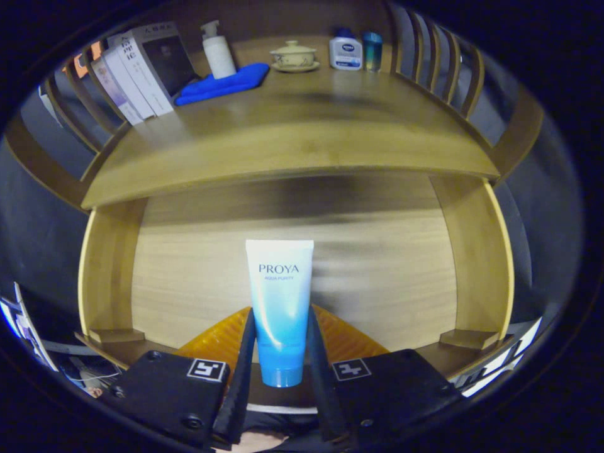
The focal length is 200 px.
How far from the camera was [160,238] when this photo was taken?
25.4 centimetres

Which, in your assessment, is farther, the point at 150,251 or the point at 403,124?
the point at 150,251

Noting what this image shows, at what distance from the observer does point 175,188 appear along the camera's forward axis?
14.7 centimetres

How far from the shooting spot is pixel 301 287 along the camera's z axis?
11.5 cm

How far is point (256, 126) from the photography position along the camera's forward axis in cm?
17.4

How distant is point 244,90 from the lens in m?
0.223

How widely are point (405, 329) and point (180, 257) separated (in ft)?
1.050

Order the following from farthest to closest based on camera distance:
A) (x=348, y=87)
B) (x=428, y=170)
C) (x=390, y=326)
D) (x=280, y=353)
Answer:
(x=348, y=87) > (x=390, y=326) > (x=428, y=170) > (x=280, y=353)

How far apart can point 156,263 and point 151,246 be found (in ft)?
0.112

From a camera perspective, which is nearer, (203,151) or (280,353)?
(280,353)

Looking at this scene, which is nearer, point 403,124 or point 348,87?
point 403,124

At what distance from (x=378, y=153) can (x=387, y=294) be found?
18.0 centimetres

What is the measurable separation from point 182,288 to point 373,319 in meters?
0.249

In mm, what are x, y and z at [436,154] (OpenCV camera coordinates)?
(137, -82, 156)

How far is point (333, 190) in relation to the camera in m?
0.271

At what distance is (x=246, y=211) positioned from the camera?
26.4cm

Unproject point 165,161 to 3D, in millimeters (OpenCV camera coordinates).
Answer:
(-136, -77, 160)

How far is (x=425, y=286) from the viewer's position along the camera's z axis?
0.708 feet

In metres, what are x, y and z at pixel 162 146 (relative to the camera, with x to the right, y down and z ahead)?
(-0.157, -0.107, 0.173)

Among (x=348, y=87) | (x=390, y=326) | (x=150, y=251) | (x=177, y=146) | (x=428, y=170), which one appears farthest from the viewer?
(x=150, y=251)

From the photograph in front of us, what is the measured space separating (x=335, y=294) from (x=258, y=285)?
0.444ft

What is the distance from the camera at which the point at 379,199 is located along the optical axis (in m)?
0.264

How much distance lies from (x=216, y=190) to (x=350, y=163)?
0.690ft
